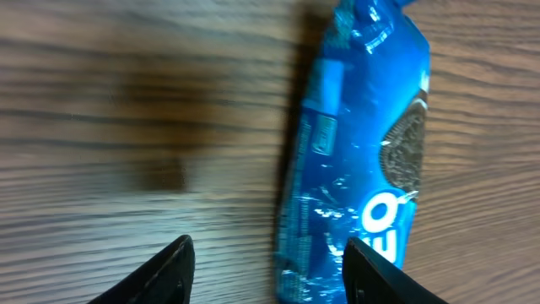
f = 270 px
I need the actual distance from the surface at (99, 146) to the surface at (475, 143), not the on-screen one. My estimate is 20 cm.
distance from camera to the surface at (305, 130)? It's roughly 11 cm from the lens.
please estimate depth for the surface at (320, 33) The surface at (320, 33) sits about 11 cm away.
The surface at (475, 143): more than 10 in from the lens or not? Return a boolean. False
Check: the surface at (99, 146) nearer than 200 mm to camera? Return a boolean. True
